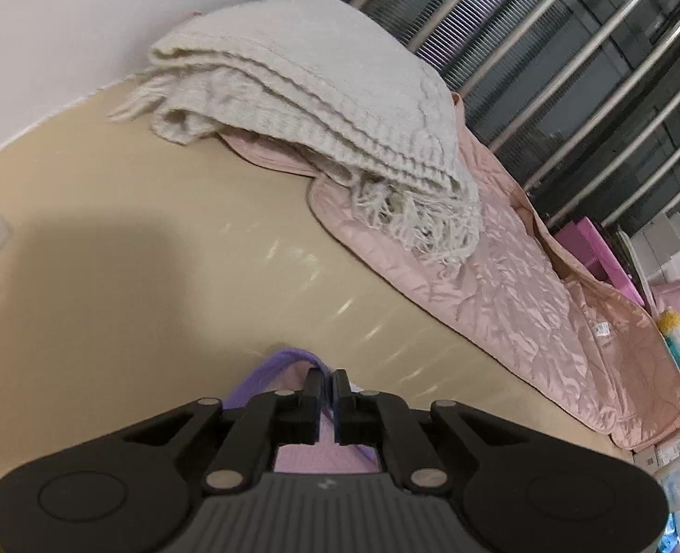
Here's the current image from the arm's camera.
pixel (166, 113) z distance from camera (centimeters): 21.3
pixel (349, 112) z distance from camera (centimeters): 25.0
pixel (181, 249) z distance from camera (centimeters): 17.7
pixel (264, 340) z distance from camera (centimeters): 17.2
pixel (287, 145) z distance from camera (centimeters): 28.1
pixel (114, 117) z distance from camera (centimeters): 20.5
